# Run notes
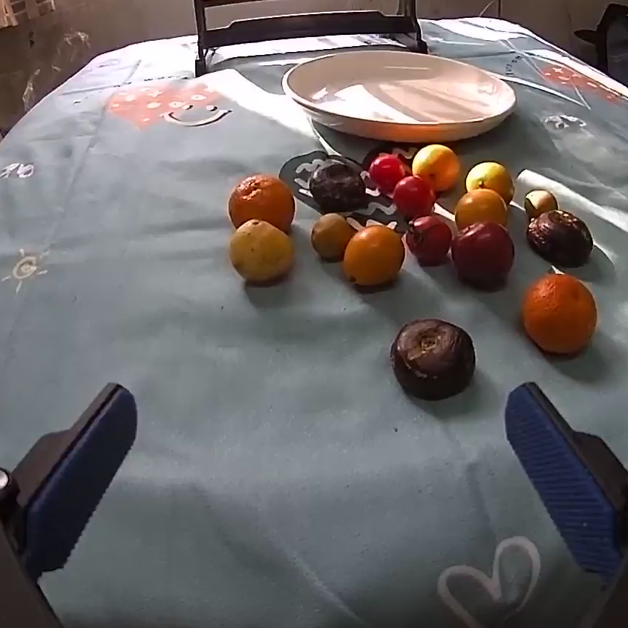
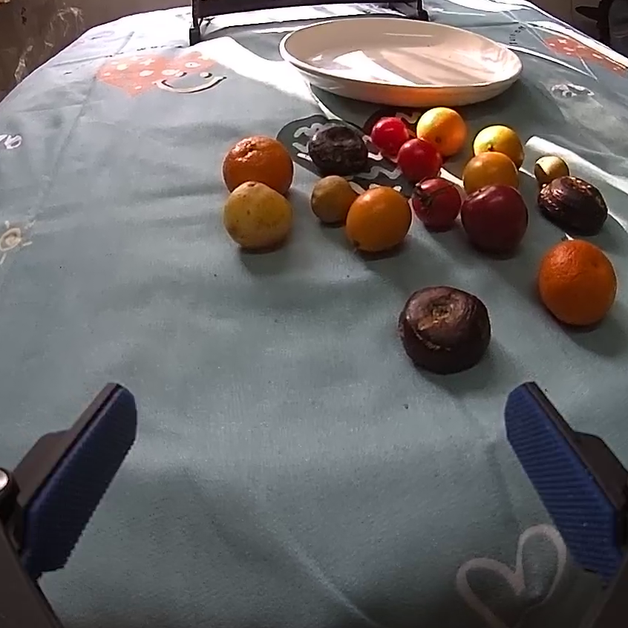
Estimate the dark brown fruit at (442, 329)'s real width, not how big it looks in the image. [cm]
4.2 cm
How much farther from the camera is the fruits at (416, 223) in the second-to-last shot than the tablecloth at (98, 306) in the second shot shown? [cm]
4.9 cm
